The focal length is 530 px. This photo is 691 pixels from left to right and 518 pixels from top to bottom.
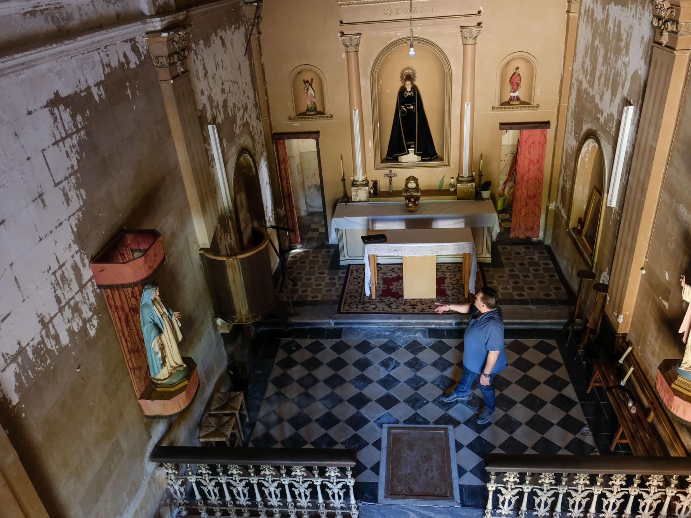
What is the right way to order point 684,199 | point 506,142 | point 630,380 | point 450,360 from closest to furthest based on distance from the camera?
point 684,199 < point 630,380 < point 450,360 < point 506,142

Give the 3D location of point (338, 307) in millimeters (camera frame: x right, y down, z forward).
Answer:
(-117, 821, 8860)

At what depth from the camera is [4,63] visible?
331 centimetres

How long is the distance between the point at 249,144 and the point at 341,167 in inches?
86.4

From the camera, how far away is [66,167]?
4037 millimetres

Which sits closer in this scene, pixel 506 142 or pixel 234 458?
pixel 234 458

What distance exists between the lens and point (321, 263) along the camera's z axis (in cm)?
1043

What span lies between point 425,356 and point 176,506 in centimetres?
396

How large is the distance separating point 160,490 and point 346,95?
7.33m

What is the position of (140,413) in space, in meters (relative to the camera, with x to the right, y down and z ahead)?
(-1.94, 1.47, 5.00)

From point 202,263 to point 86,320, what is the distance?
2.38m

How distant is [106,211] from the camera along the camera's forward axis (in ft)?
14.9

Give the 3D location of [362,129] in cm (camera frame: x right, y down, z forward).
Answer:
(32, -248, 1012)

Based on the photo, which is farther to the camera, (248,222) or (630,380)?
(248,222)

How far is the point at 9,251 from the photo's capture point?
3426mm

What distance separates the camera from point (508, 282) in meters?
9.23

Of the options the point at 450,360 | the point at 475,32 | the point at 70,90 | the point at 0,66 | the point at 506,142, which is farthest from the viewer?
the point at 506,142

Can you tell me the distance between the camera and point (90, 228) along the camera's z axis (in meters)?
4.33

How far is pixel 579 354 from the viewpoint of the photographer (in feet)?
24.8

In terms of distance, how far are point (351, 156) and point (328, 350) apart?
4.12 meters

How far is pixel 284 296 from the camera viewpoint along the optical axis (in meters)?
9.35

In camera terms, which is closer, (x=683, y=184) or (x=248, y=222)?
(x=683, y=184)

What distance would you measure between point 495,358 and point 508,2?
637 centimetres
